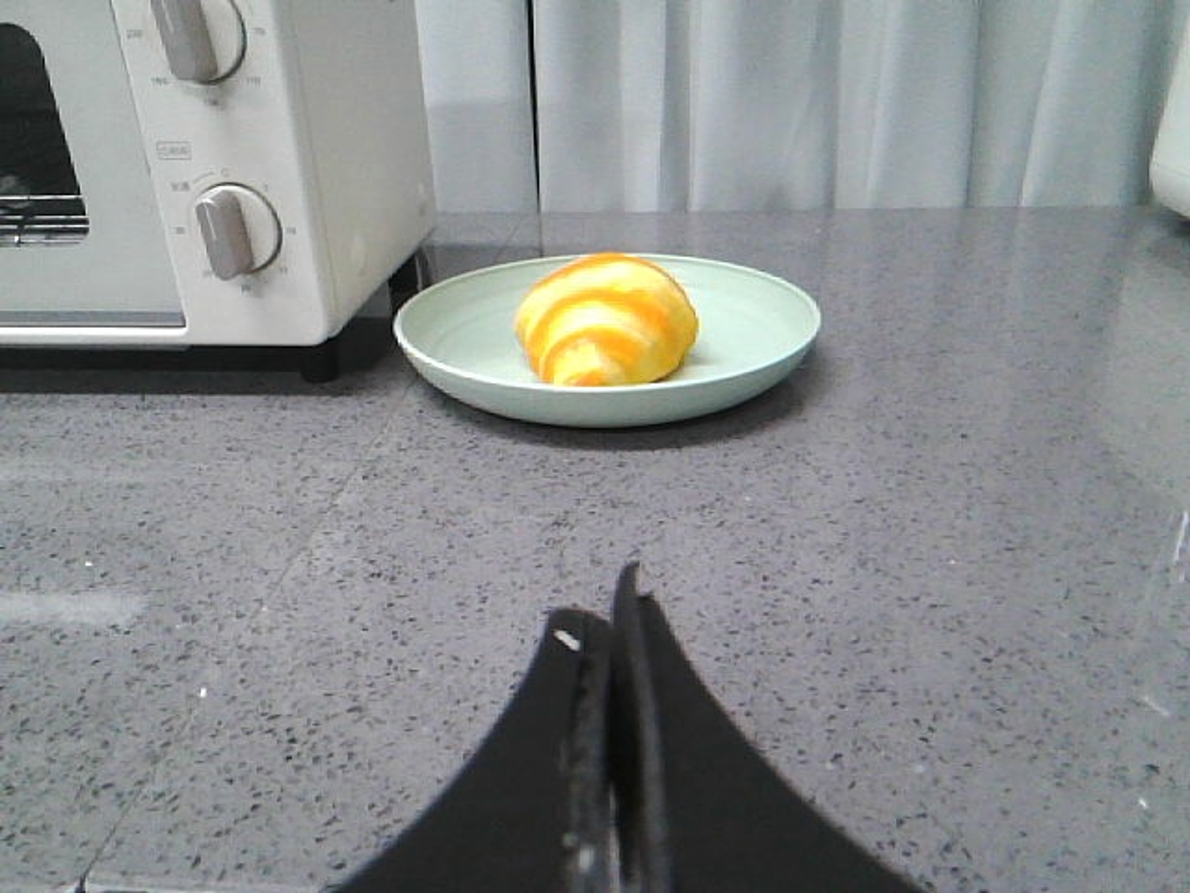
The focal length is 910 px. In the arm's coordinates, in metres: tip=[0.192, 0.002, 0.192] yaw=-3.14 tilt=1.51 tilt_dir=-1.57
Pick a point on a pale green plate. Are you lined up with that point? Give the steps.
Pale green plate: at (755, 345)
Spot straight below the gripper: below the picture
Error right in the picture ≈ 0.072 m
Error up in the picture ≈ 0.324 m
Picture right, in the arm's axes = (cos(yaw), sin(yaw)) = (cos(-3.14), sin(-3.14)) = (-1.000, -0.002)
Picture up, in the arm's axes = (-sin(yaw), cos(yaw)) = (0.002, -1.000)
Move = error right * picture right + error up * picture up = 0.072 * (-1.000, -0.002) + 0.324 * (0.002, -1.000) = (-0.071, -0.324) m
New position = tip + move = (0.192, 0.002) + (-0.071, -0.324) = (0.121, -0.322) m
Distance to move = sqrt((-0.071)^2 + (-0.324)^2) = 0.332 m
Lined up (within 0.02 m)? 0.332 >= 0.02, so no
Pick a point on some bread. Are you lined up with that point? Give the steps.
Bread: at (605, 322)
Spot straight below the gripper: below the picture
Error right in the picture ≈ 0.000 m
Error up in the picture ≈ 0.274 m
Picture right, in the arm's axes = (cos(yaw), sin(yaw)) = (cos(-3.14), sin(-3.14)) = (-1.000, -0.002)
Picture up, in the arm's axes = (-sin(yaw), cos(yaw)) = (0.002, -1.000)
Move = error right * picture right + error up * picture up = 0.000 * (-1.000, -0.002) + 0.274 * (0.002, -1.000) = (0.001, -0.274) m
New position = tip + move = (0.192, 0.002) + (0.001, -0.274) = (0.193, -0.272) m
Distance to move = sqrt(0.001^2 + (-0.274)^2) = 0.274 m
Lined up (within 0.02 m)? 0.274 >= 0.02, so no
